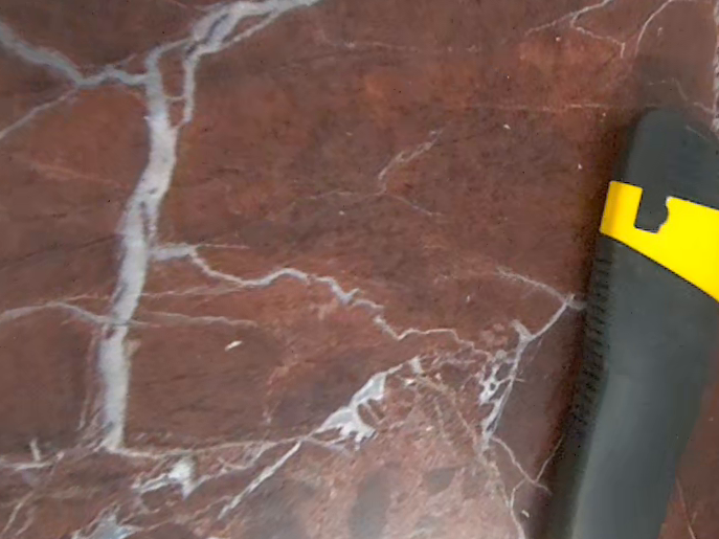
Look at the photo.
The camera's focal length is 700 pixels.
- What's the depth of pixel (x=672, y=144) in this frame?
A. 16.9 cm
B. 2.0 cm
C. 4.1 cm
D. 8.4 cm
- A
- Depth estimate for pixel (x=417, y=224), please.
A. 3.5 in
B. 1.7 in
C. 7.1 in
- C
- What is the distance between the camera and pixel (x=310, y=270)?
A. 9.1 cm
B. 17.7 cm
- B
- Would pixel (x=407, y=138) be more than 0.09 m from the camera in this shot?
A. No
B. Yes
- B
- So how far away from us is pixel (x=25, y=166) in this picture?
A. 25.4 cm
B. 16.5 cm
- B
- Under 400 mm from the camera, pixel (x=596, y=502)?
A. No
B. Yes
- B
